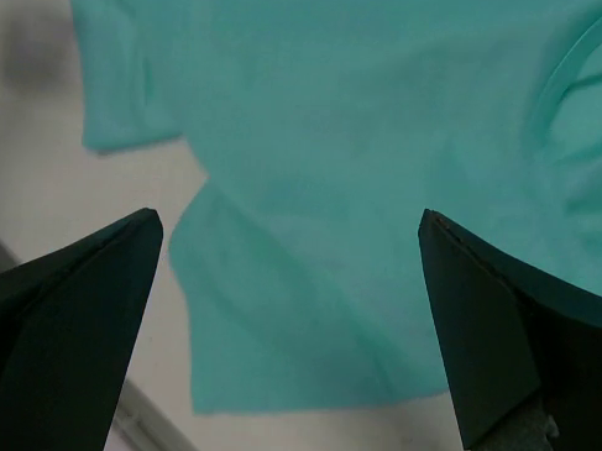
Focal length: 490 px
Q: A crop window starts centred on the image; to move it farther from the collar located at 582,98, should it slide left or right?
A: left
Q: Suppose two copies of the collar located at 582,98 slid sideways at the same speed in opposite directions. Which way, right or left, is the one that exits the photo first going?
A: right
